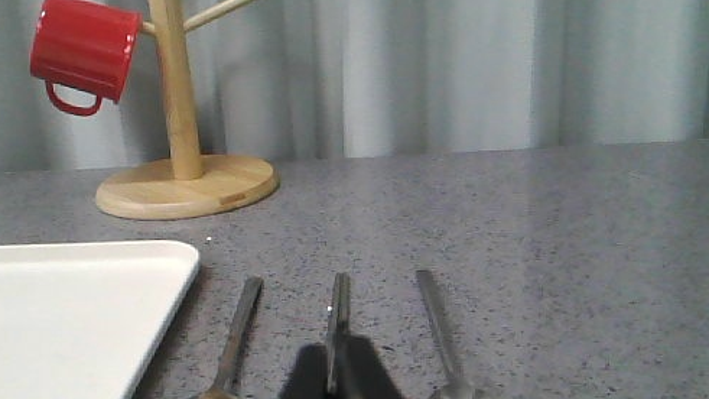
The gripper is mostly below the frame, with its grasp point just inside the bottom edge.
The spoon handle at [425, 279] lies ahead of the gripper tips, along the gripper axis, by 27.1 cm.
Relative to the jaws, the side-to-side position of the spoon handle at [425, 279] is 5.4 cm to the right.
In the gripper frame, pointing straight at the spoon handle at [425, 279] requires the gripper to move down.
